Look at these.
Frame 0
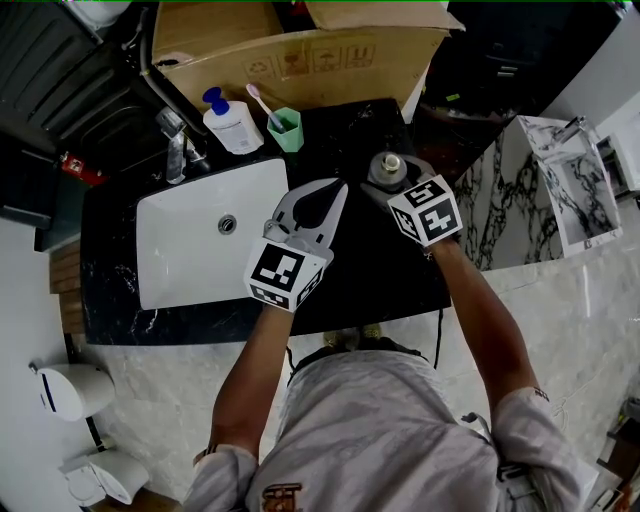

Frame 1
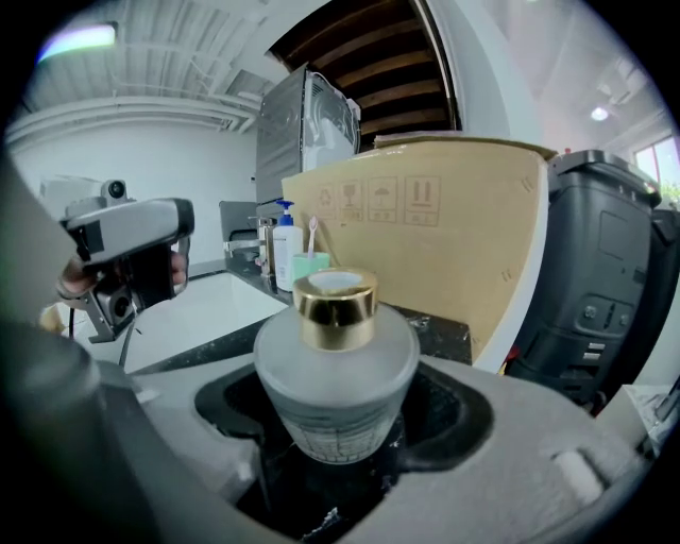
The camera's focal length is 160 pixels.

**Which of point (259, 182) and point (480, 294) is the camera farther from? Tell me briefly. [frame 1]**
Checking point (259, 182) against point (480, 294), the farther from the camera turns out to be point (259, 182).

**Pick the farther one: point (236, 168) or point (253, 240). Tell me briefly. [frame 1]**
When point (236, 168) and point (253, 240) are compared by camera distance, the farther is point (236, 168).

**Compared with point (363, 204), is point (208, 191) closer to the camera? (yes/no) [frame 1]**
No

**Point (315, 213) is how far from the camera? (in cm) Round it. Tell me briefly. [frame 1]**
Measured from the camera, point (315, 213) is 34 cm away.

